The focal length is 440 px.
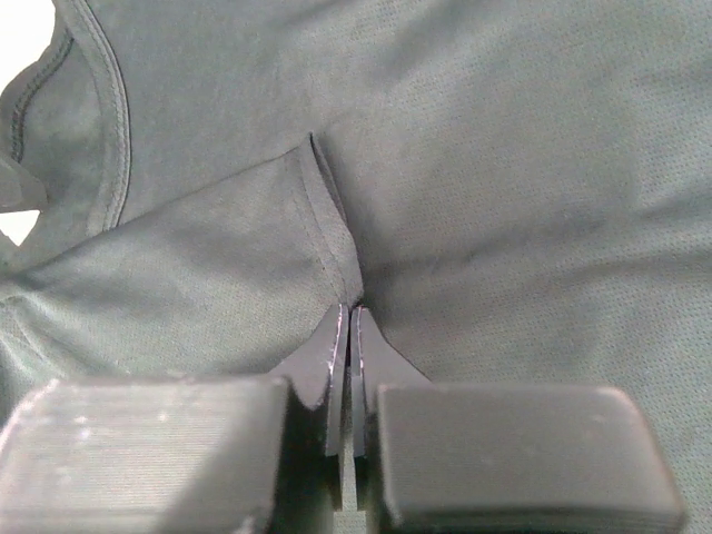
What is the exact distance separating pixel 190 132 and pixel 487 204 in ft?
0.393

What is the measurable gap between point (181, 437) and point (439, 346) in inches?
5.12

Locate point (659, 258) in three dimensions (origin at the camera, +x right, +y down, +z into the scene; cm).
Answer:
(9.5, -0.2, 13.6)

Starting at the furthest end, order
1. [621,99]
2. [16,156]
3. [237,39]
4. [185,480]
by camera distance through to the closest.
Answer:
1. [16,156]
2. [237,39]
3. [621,99]
4. [185,480]

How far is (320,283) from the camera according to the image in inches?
6.38

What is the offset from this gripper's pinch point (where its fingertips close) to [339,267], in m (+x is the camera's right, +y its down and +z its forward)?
(-0.004, -0.018, 0.009)

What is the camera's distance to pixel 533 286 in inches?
5.77

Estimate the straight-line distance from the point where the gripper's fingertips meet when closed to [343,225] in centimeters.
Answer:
3.4

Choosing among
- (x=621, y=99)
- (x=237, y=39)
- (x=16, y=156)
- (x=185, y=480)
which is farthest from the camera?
(x=16, y=156)

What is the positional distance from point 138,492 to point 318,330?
9.0 centimetres

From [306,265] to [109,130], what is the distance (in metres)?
0.107

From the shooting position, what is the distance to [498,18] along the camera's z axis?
0.143 m

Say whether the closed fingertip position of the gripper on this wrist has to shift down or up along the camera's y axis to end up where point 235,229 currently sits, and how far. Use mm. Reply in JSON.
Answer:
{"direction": "up", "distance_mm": 33}

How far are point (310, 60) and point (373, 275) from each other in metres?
0.083

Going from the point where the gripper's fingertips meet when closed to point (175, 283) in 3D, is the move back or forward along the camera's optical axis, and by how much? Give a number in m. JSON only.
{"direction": "forward", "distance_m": 0.030}

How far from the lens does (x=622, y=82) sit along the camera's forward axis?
0.443 ft

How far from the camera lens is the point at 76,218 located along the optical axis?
0.193 metres

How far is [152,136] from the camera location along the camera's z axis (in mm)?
180

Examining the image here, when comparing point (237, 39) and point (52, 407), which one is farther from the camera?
point (237, 39)

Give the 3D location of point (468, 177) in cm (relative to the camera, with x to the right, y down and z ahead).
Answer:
(3.8, -3.0, 14.8)

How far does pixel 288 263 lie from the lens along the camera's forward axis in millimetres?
166

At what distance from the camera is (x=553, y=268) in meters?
0.145

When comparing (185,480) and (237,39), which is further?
(237,39)

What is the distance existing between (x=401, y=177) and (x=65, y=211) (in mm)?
153

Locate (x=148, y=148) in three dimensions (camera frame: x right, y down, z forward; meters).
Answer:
(-0.088, -0.049, 0.181)

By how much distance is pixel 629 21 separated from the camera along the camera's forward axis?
0.133 m

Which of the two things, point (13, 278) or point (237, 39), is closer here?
point (237, 39)
